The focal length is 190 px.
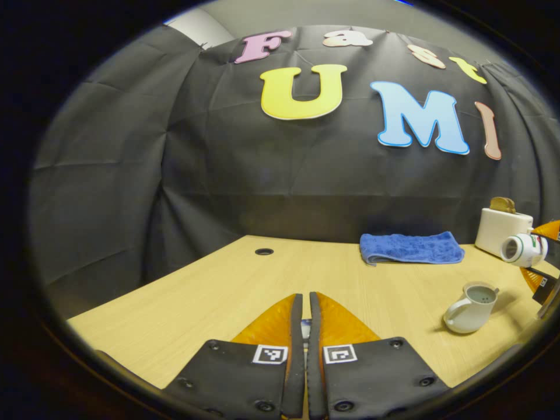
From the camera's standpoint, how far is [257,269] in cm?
45.1

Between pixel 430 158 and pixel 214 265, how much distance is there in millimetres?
802

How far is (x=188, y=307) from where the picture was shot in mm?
268

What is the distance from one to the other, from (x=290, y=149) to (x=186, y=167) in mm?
453

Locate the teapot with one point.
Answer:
[470,307]

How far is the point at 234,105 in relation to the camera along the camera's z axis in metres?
0.636

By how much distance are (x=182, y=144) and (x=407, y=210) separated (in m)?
0.967

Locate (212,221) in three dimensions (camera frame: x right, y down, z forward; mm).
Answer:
(-295, 57, 761)

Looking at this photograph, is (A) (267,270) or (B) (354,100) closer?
(A) (267,270)

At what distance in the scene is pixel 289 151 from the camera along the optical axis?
0.633 meters

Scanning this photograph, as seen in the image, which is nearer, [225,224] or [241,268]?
[241,268]

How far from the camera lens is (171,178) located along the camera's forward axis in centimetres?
73.0

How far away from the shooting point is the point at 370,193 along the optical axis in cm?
56.7

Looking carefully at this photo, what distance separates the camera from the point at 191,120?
0.687 m

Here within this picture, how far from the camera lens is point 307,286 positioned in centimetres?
36.2

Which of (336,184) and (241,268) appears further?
(336,184)

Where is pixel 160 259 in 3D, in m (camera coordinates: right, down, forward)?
(-0.587, 0.266, 0.732)

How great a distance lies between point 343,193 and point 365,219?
0.129 metres
